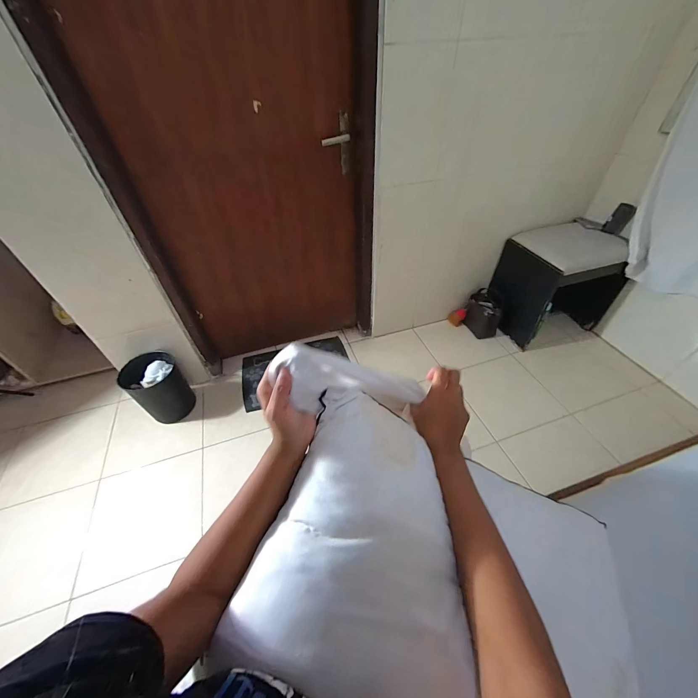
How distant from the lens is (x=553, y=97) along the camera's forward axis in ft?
4.101

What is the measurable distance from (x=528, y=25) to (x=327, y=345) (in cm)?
151.4

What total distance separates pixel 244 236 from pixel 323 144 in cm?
48.7

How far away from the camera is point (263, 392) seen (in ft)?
1.123

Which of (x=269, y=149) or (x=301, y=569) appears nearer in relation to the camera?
(x=301, y=569)

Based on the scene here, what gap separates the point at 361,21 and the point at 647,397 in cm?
190.3

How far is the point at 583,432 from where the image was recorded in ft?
4.354

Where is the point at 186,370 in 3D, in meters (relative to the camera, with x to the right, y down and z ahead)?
(-0.808, 0.108, 1.490)

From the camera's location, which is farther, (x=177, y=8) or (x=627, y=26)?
(x=627, y=26)

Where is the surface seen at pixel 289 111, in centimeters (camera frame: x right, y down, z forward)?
(-21.4, -84.6, 106.6)

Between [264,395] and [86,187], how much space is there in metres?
1.061

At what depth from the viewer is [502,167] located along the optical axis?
1.381m

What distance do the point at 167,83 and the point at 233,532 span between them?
1244mm

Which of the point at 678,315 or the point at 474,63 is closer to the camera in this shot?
the point at 474,63

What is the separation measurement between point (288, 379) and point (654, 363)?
77.89 inches

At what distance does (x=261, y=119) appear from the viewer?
3.450 feet

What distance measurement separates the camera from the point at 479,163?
1.332 meters

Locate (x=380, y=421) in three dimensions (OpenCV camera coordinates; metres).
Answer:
(0.039, 0.090, 0.368)

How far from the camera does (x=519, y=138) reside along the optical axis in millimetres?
1329

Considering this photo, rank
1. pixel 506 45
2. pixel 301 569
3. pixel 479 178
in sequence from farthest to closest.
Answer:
1. pixel 479 178
2. pixel 506 45
3. pixel 301 569

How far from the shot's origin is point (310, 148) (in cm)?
115.4

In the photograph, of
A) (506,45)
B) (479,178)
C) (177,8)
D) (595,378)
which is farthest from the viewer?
(595,378)

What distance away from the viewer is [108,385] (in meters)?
1.533
